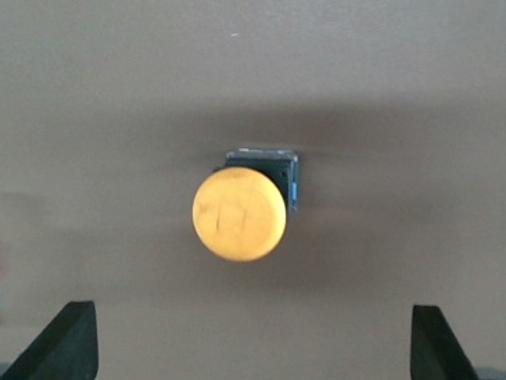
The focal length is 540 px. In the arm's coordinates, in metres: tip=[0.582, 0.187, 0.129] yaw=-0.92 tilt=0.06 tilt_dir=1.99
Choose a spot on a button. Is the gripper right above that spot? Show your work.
Button: at (239, 215)
Going straight down, the gripper lands at: (275, 253)
Error right in the picture ≈ -0.015 m
Error up in the picture ≈ 0.017 m
Picture right, in the arm's axes = (cos(yaw), sin(yaw)) = (cos(-0.92), sin(-0.92)) = (0.606, -0.796)
Picture up, in the arm's axes = (-sin(yaw), cos(yaw)) = (0.796, 0.606)
Move = error right × picture right + error up × picture up = -0.015 × (0.606, -0.796) + 0.017 × (0.796, 0.606) = (0.004, 0.022) m
Goal = tip + move = (0.582, 0.187) + (0.004, 0.022) = (0.586, 0.209) m
Length of the move = √(0.004² + 0.022²) = 0.022 m
Lined up (within 0.02 m)? 0.022 ≥ 0.02, so no
